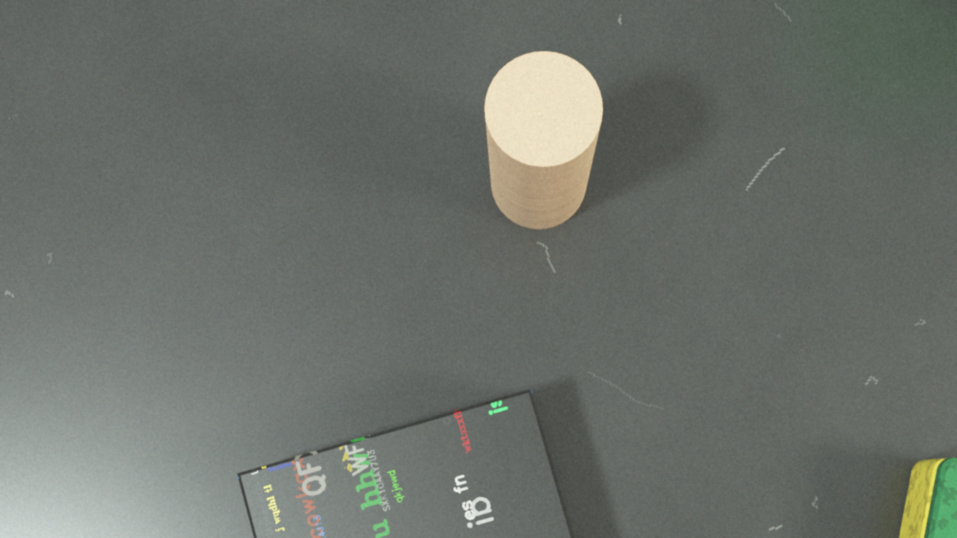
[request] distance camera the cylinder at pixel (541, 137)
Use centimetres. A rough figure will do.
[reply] 33 cm
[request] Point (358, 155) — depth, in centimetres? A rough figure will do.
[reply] 42 cm
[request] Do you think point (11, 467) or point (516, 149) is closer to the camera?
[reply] Point (516, 149)
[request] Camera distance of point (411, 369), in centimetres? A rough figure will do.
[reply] 41 cm
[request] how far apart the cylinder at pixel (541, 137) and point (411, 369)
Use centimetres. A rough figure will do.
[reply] 10 cm
